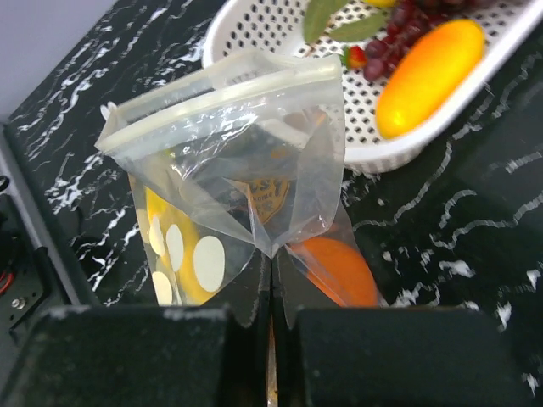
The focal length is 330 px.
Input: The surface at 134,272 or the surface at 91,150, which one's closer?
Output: the surface at 134,272
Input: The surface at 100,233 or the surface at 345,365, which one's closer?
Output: the surface at 345,365
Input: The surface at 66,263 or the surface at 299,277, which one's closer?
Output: the surface at 299,277
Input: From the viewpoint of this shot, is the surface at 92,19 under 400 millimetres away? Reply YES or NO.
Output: NO
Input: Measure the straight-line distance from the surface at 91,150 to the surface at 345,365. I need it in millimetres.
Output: 511 millimetres
